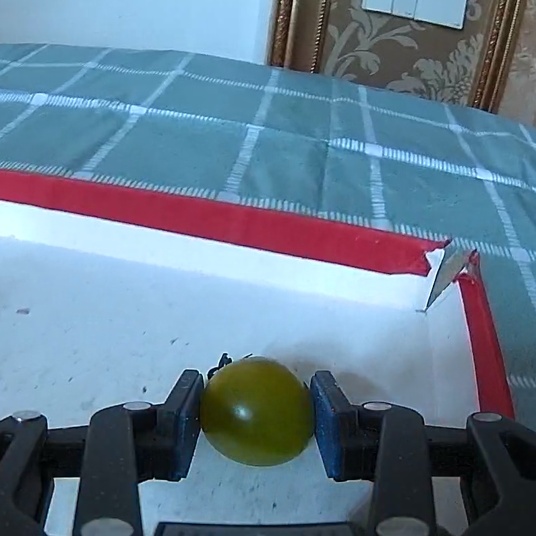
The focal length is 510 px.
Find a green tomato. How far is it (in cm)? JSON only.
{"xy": [258, 412], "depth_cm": 12.0}
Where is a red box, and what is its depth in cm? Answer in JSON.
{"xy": [154, 208], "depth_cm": 21.4}
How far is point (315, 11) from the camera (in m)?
0.662
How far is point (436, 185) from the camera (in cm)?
33.4
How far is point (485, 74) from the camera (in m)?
0.759
